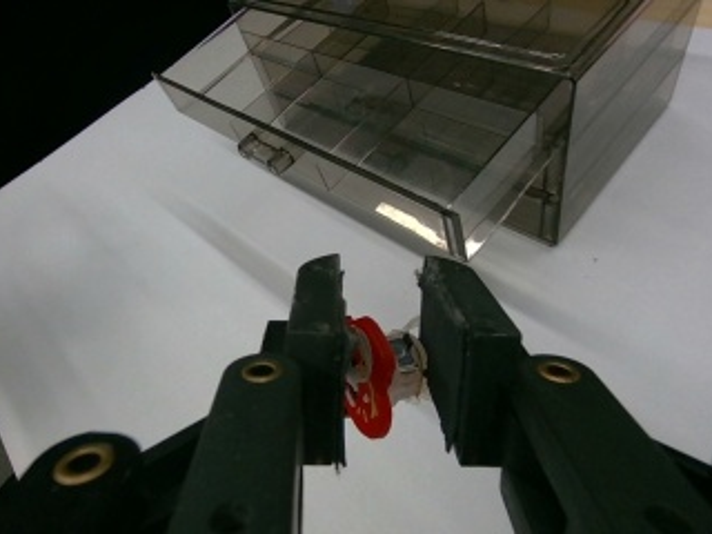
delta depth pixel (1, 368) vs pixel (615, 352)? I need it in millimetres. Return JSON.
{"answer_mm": 92}

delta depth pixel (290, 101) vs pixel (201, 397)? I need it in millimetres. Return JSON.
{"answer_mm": 80}

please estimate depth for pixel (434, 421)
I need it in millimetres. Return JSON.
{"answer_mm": 224}

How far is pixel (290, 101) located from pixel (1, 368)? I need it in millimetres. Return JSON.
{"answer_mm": 268}

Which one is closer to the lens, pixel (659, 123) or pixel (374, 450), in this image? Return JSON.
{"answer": "pixel (374, 450)"}

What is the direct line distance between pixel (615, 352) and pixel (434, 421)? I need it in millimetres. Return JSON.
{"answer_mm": 87}

